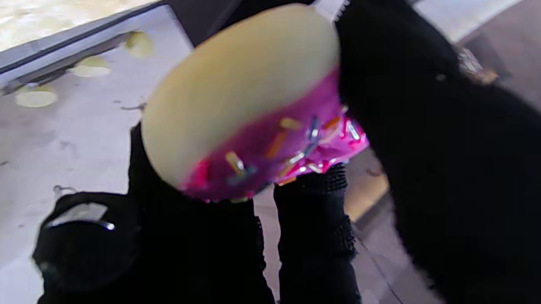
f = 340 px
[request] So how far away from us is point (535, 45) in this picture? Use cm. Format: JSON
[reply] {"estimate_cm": 88.7}
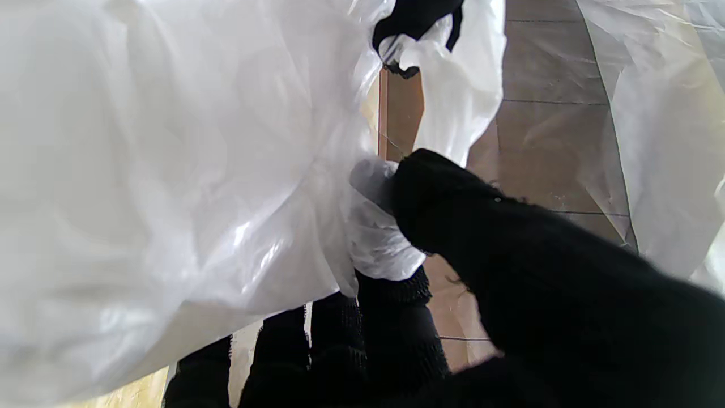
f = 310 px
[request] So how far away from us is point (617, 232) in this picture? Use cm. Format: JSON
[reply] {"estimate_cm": 55.4}
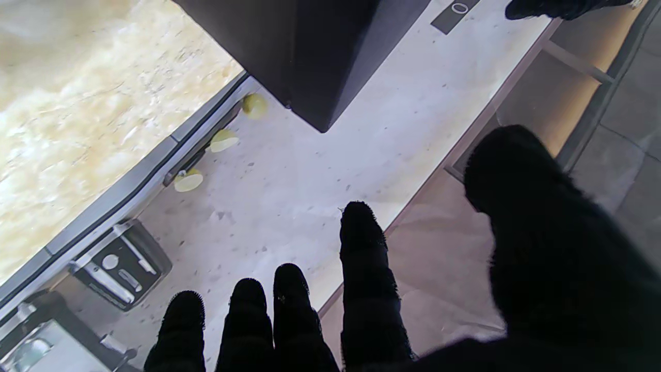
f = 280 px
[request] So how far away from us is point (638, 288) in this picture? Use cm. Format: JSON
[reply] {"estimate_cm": 4.5}
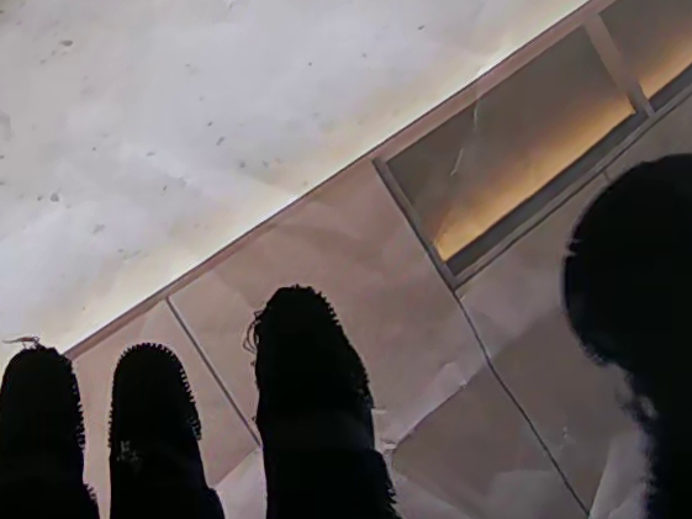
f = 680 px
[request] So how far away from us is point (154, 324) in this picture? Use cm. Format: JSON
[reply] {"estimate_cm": 54.8}
